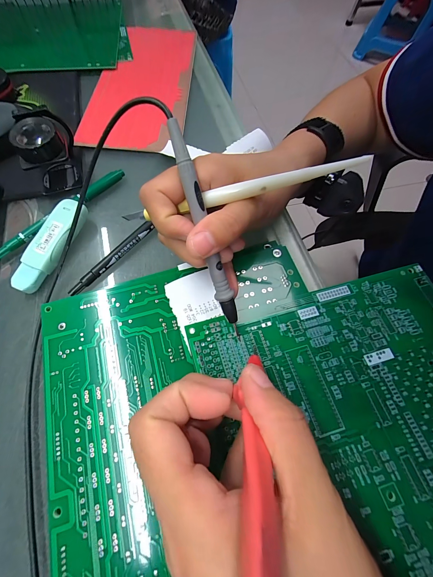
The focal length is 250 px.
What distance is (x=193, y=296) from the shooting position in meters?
0.19

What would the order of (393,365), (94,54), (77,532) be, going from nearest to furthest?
(77,532) < (393,365) < (94,54)

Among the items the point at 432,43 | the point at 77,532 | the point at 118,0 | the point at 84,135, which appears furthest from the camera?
the point at 118,0

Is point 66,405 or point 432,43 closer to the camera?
point 66,405

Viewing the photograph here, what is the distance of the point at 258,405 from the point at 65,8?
659 millimetres

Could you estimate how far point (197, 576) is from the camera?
0.08 meters

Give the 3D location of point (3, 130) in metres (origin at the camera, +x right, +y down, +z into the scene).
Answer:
(-0.212, -0.157, 0.215)

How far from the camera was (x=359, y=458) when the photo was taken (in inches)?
6.46

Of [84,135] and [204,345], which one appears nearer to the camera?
[204,345]

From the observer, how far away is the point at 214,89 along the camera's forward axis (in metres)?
0.32

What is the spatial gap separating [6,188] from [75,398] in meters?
0.22

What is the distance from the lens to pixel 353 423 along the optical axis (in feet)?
0.56

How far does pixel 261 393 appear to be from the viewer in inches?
4.47

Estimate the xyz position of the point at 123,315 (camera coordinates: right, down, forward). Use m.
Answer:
(-0.071, 0.020, 0.179)

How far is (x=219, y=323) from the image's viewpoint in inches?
7.25

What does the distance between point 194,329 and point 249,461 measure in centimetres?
9.6

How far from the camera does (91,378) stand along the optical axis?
0.16 metres

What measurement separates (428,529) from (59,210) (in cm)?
32.6

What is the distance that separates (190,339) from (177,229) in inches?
3.12

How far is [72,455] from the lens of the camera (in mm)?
147

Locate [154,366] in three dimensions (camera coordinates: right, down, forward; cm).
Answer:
(-4.4, 5.3, 17.0)

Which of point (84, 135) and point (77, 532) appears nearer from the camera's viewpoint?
point (77, 532)

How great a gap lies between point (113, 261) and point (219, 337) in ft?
0.36
